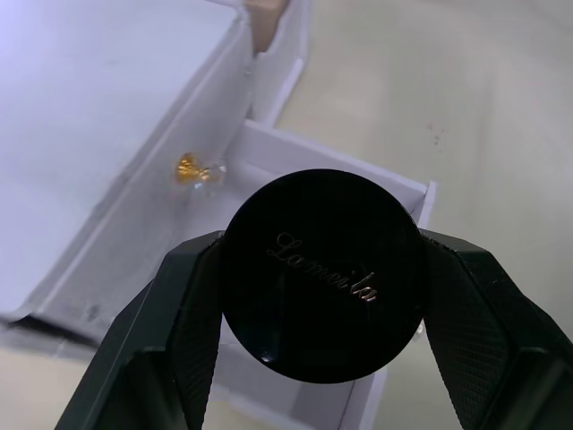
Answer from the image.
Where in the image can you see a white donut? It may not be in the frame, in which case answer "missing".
missing
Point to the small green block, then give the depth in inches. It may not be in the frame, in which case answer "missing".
missing
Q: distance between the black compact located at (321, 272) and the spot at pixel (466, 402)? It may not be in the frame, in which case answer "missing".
Approx. 1.5 inches
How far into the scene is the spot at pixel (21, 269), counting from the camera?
Approx. 3.7 inches
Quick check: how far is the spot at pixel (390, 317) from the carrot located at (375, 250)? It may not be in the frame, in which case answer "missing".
missing
